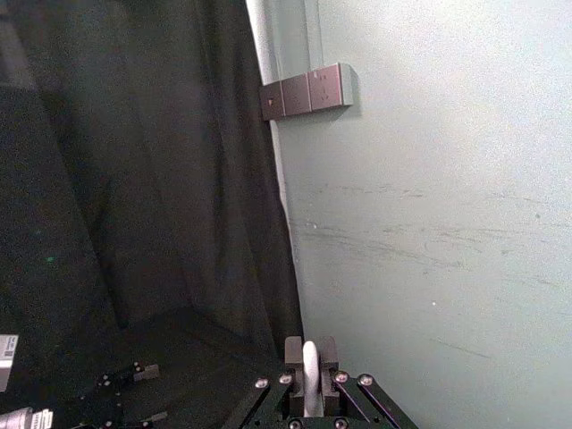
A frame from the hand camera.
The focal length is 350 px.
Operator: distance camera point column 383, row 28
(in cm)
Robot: 69.4 centimetres
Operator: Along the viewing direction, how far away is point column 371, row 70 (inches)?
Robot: 28.9 inches
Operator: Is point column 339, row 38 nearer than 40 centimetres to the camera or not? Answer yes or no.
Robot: No
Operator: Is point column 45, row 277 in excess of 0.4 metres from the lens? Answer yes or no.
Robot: Yes
